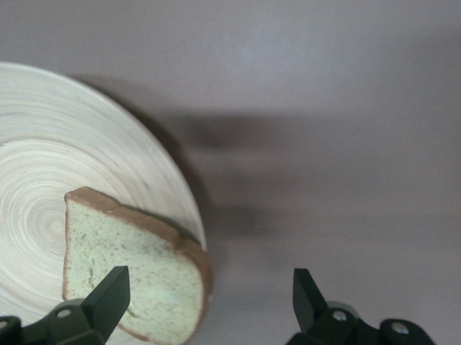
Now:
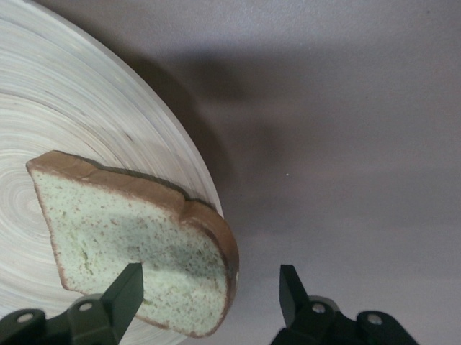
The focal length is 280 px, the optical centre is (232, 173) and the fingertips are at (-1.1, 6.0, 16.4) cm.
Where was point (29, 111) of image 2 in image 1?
[76, 157]
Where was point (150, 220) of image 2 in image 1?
[153, 247]
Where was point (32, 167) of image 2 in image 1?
[69, 197]
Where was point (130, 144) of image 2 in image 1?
[145, 190]
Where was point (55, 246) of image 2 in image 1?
[67, 261]
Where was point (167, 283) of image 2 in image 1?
[155, 299]
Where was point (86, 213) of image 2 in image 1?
[103, 237]
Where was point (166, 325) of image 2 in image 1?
[147, 337]
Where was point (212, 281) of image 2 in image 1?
[192, 299]
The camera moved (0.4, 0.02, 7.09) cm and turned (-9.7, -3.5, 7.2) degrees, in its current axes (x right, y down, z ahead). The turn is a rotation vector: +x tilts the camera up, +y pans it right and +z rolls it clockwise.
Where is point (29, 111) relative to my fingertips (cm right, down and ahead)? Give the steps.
Same point in image 1: (76, 157)
Lens distortion: small
With the camera's turn undone = (76, 157) rotated by (9.7, 3.5, -7.2) degrees = (91, 129)
Disparity in x = 91 - 29 = 62 px
Pixels from centre = 91 - 232 = -141 px
Depth = (focal length * move right - pixels from centre * move ahead) / disparity = (280 * 0.4 - (-141) * 7.09) / 62 = (112 - (-999.69)) / 62 = 1111.69 / 62 = 17.9 cm
Right of the camera: about -13.2 cm
Down from the camera: about -4.1 cm
From the fingertips = (right, down, depth) - fingertips = (-13.2, -4.1, 17.9) - (-1.1, 6.0, 16.4) = (-12.1, -10.1, 1.5) cm
Between the fingers? no
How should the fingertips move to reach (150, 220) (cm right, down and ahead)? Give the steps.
Same point in image 1: (153, 247)
Lens distortion: small
With the camera's turn undone = (153, 247) rotated by (9.7, 3.5, -7.2) degrees = (180, 205)
Disparity in x = 180 - 150 = 30 px
Pixels from centre = 180 - 232 = -52 px
Depth = (focal length * move right - pixels from centre * move ahead) / disparity = (280 * 0.4 - (-52) * 7.09) / 30 = (112 - (-368.68)) / 30 = 480.68 / 30 = 16.0 cm
Right of the camera = (x - centre x) * depth / focal length = (150 - 232) * 16.0 / 280 = -4.7 cm
Down from the camera = (y - centre y) * depth / focal length = (220 - 173) * 16.0 / 280 = 2.7 cm
From the fingertips = (right, down, depth) - fingertips = (-4.7, 2.7, 16.0) - (-1.1, 6.0, 16.4) = (-3.6, -3.3, -0.4) cm
Between the fingers? no
